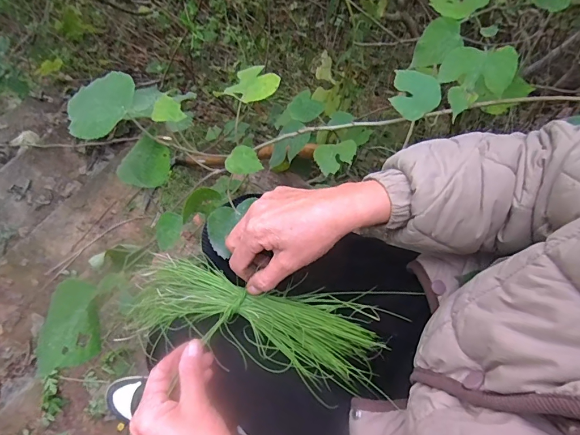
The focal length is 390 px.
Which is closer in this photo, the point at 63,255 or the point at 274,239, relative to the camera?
the point at 274,239

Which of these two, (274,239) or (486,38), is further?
(486,38)

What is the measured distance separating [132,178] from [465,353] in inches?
14.82

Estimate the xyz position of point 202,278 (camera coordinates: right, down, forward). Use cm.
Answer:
(-8.2, 5.7, 36.2)

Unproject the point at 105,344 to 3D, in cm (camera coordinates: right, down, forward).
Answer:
(-36.7, 25.2, 77.0)

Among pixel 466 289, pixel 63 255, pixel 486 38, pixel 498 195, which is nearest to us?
pixel 466 289

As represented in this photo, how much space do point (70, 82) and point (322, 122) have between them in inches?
57.67

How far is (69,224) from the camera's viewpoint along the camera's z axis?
1045 millimetres

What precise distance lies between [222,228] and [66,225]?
0.854m

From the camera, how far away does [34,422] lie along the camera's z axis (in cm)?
73.2

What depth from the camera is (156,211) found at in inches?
41.69

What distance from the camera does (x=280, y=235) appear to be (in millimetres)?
312

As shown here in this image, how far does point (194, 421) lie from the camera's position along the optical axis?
0.283 m

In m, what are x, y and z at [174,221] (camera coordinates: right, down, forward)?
(-0.135, 0.005, 0.454)

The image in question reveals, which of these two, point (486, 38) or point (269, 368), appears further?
point (486, 38)

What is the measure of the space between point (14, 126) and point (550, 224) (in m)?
1.827

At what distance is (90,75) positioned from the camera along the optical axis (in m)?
1.665

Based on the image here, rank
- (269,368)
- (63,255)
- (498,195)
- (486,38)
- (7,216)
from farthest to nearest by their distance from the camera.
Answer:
(7,216)
(63,255)
(486,38)
(269,368)
(498,195)

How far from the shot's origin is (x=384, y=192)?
32.2 cm

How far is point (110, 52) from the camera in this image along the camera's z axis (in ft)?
5.595

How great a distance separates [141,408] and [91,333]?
20.1cm

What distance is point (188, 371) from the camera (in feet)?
1.028

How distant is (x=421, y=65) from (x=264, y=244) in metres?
0.275
